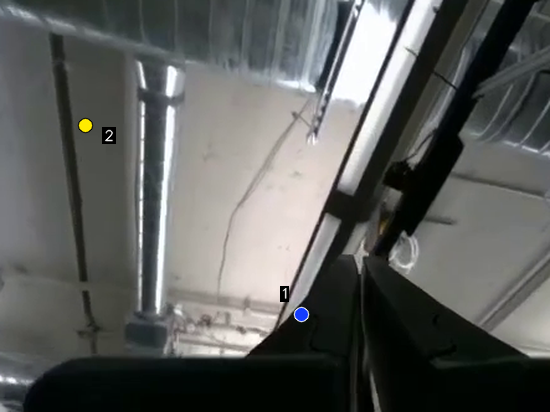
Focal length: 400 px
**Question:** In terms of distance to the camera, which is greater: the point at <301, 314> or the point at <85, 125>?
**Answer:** The point at <85, 125>.

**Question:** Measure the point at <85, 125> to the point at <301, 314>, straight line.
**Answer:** Roughly 8.2 feet.

